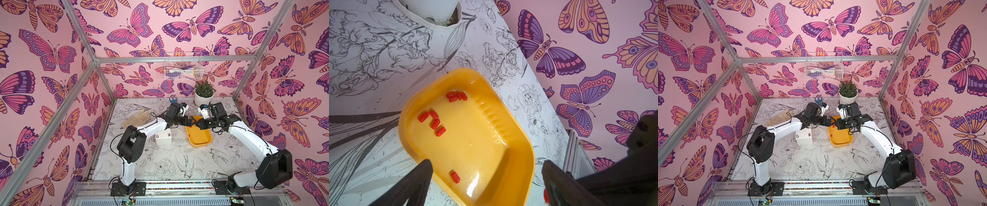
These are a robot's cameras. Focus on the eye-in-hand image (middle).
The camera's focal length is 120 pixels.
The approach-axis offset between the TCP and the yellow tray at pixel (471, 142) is 11.8 cm.
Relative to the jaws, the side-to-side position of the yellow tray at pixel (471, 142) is 3.5 cm to the left.
